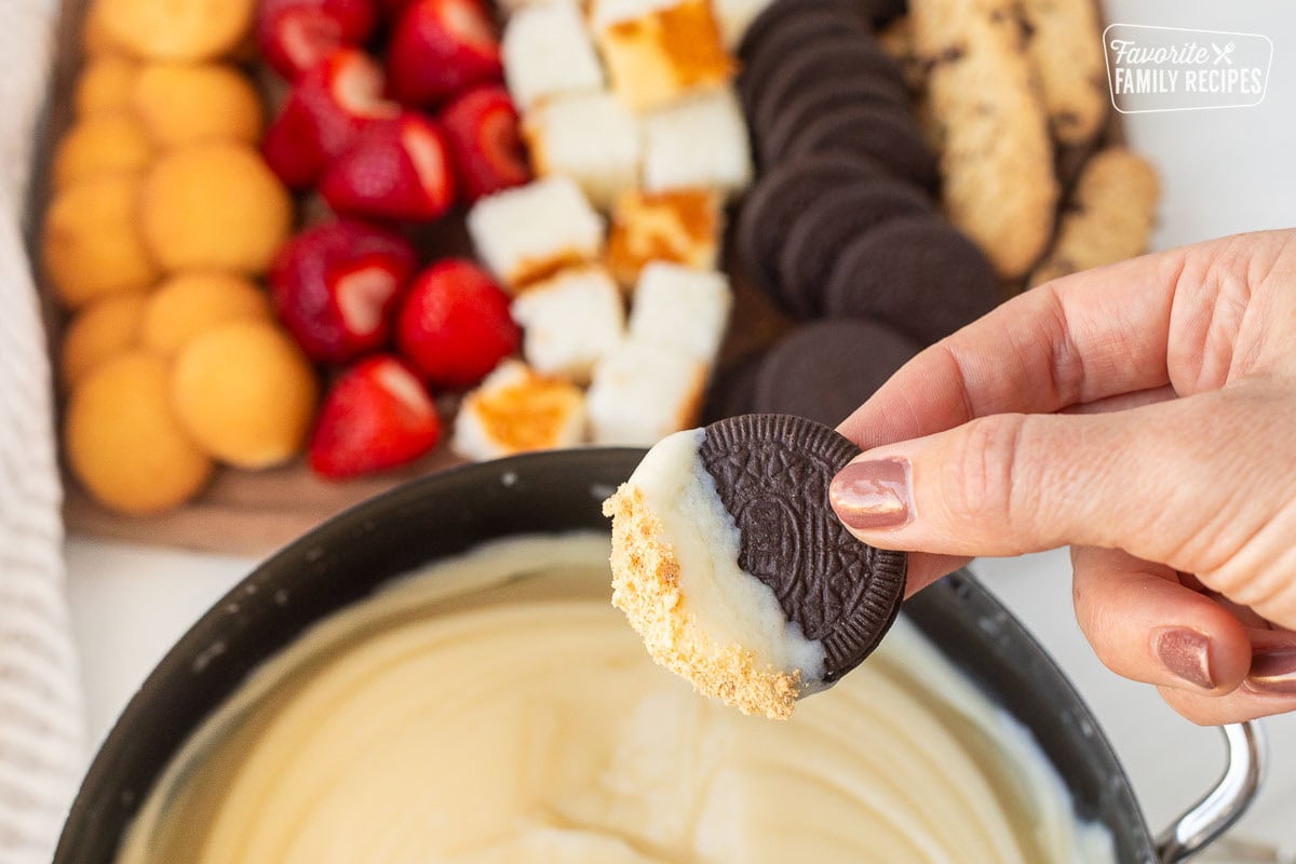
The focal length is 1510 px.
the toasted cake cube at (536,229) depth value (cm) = 35
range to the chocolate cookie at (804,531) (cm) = 24
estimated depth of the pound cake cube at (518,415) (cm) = 33
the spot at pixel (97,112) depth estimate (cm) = 36
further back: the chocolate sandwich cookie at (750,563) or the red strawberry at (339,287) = red strawberry
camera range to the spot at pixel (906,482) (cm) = 23
